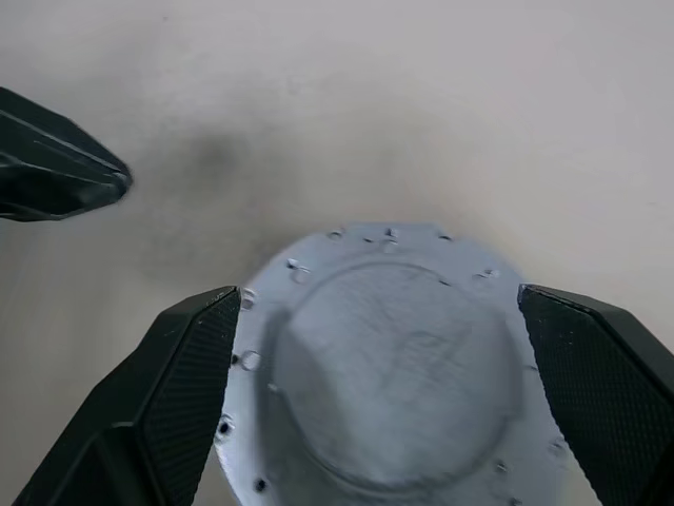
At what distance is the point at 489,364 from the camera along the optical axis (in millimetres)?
96

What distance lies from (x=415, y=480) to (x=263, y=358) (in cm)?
4.3

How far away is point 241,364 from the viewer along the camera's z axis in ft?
0.326

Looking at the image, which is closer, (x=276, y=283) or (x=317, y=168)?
(x=276, y=283)

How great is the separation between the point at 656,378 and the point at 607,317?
0.050 feet

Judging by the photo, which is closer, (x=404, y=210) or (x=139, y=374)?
(x=139, y=374)

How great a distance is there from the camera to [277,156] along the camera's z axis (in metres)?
0.189

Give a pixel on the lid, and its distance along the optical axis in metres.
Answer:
[383,365], 0.097 metres

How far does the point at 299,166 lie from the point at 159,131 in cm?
7.5

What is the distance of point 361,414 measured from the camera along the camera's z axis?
0.093 meters

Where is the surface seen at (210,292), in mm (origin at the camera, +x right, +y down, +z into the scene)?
(-29, 9, 96)

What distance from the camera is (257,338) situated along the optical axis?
102 millimetres

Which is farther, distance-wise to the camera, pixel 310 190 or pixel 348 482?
pixel 310 190

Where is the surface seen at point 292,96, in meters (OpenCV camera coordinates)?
(-0.022, -0.081, 0.210)

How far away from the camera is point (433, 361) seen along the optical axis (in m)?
0.097

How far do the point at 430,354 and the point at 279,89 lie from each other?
16.7 cm

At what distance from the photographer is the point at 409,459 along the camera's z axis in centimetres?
8.9

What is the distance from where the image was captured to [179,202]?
0.178 meters
